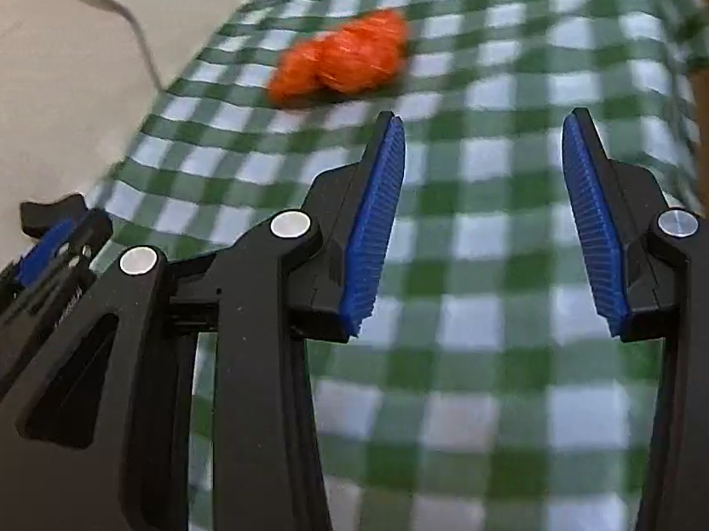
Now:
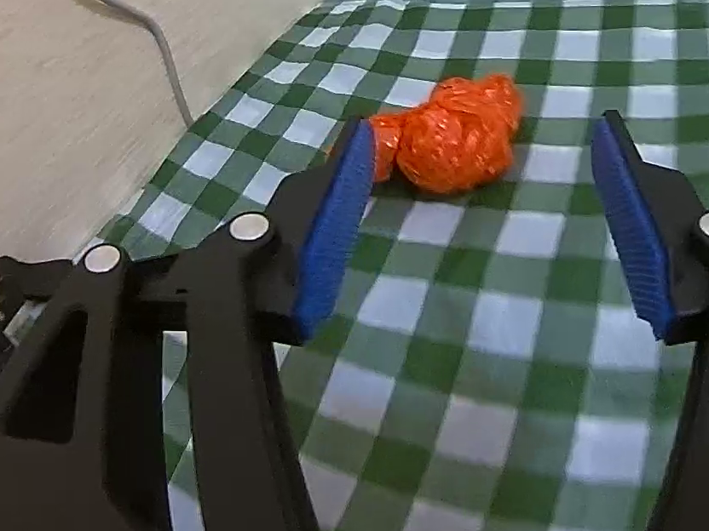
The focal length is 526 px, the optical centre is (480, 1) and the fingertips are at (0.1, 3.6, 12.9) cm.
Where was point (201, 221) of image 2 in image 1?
[180, 148]
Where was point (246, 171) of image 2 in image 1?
[211, 110]
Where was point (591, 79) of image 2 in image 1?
[461, 9]
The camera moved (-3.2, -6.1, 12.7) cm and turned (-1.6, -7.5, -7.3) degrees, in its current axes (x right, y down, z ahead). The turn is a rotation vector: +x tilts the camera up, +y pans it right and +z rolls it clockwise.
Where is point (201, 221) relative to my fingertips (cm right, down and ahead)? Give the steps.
Same point in image 1: (180, 148)
Lens distortion: too large to triangulate
Estimated depth ≈ 28.6 cm
Right of the camera ≈ -18.3 cm
Down from the camera ≈ 14.4 cm
Offset = (right, down, depth) - fingertips = (-18.3, 14.4, 28.6) - (0.1, 3.6, 12.9) = (-18.4, 10.8, 15.7) cm
Is that point where the fingertips would close? no
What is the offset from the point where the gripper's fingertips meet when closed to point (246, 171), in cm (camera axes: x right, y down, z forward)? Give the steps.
Same point in image 1: (211, 110)
Lens distortion: too large to triangulate
Estimated depth ≈ 32.6 cm
Right of the camera ≈ -16.3 cm
Down from the camera ≈ 11.9 cm
Offset = (right, down, depth) - fingertips = (-16.3, 11.9, 32.6) - (0.1, 3.6, 12.9) = (-16.4, 8.3, 19.7) cm
Is that point where the fingertips would close? no
